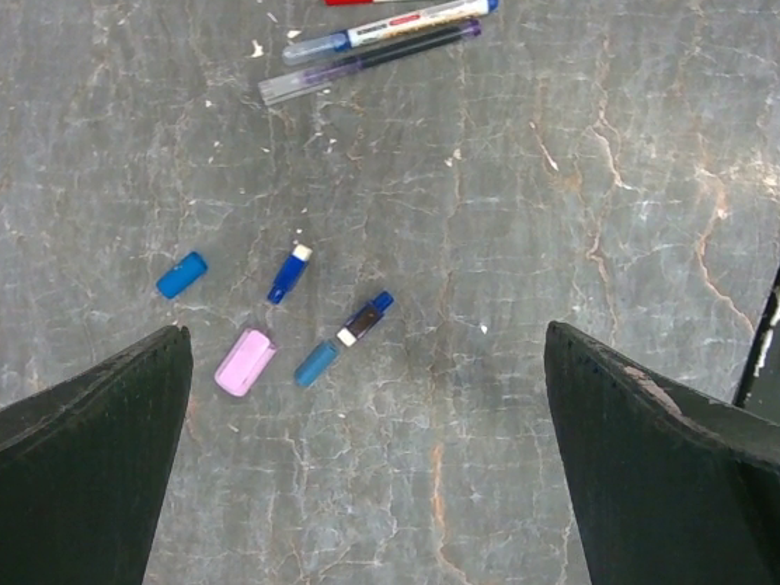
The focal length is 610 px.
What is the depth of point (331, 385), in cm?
39.1
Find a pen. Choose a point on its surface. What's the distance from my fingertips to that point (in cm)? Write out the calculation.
Where the fingertips would meet: at (364, 337), depth ≈ 14.9 cm
Pen: at (307, 80), depth ≈ 37.6 cm
Forward = object depth − fingertip depth = 37.6 − 14.9 = 22.7 cm
Right of the fingertips ≈ -3.8 cm
Down from the fingertips ≈ -13.1 cm
Total distance = √(forward² + right² + down²) = √(22.7² + (-3.8)² + (-13.1)²) = 26.5 cm
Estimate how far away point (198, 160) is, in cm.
39.0
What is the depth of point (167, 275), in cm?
38.1
